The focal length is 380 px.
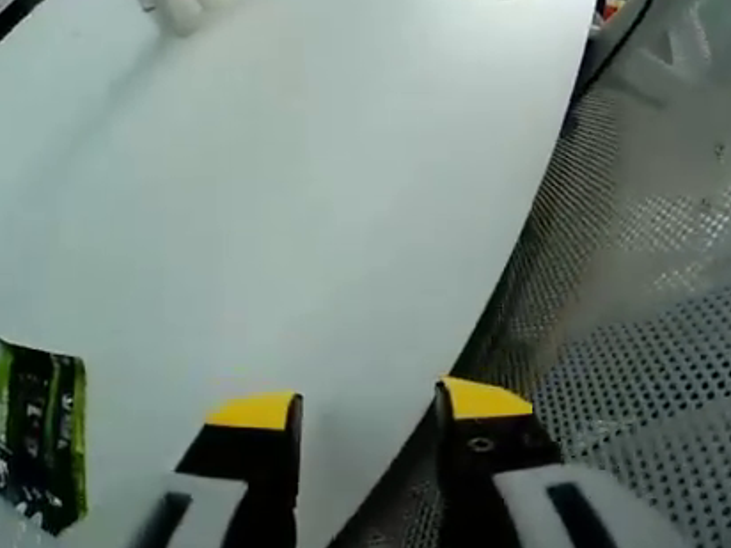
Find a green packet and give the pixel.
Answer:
[23, 428]

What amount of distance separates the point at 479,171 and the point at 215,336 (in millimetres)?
152

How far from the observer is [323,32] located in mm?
237

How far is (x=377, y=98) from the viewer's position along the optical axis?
20.5cm

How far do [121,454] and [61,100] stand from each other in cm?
34.0

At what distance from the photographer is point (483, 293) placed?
157 millimetres

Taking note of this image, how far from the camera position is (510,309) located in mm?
158

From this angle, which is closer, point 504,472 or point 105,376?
point 504,472

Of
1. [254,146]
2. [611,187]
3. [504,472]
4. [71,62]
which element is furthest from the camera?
[71,62]

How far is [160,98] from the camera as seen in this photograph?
0.747 feet

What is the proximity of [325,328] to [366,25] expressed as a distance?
223mm

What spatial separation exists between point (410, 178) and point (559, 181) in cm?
8.3

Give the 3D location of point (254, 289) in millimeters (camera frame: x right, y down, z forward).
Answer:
(-51, 8, 167)

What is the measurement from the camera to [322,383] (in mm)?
150

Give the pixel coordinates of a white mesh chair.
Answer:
(682, 321)

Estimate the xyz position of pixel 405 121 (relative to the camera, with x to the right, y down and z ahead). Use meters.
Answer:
(0.022, -0.084, 0.196)

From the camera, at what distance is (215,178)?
0.193 metres

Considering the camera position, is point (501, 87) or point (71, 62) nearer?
point (501, 87)

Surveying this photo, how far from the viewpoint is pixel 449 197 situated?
176 millimetres
